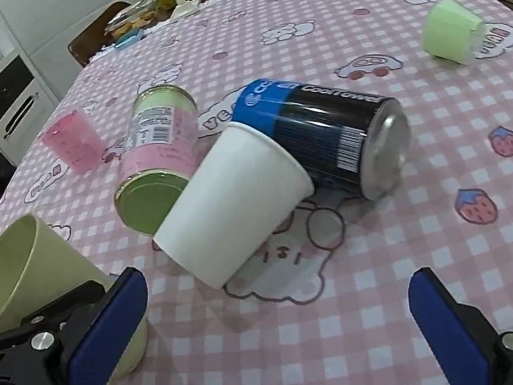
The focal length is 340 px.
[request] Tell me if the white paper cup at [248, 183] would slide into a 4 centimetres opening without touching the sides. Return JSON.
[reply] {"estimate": false}
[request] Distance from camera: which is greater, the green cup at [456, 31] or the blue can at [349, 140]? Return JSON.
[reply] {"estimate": "green cup"}
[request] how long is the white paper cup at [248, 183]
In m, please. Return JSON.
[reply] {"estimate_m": 0.088}
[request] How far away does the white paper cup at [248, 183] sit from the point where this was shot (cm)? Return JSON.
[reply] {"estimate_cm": 19.1}
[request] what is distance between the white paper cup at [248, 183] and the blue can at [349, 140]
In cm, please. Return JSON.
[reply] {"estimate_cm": 6.1}
